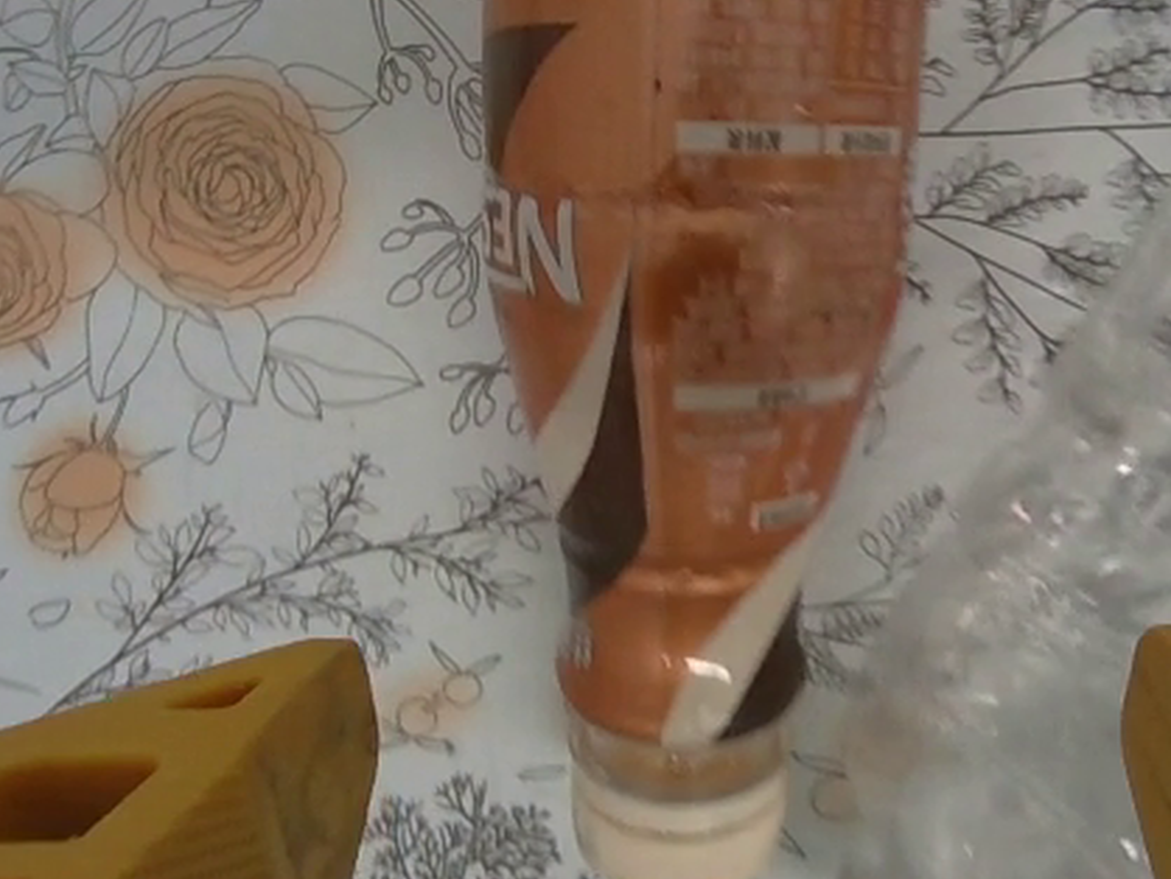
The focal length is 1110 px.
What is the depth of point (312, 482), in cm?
18.3
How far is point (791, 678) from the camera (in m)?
0.155
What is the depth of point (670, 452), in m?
0.134
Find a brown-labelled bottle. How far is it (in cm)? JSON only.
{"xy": [712, 169], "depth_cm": 12.4}
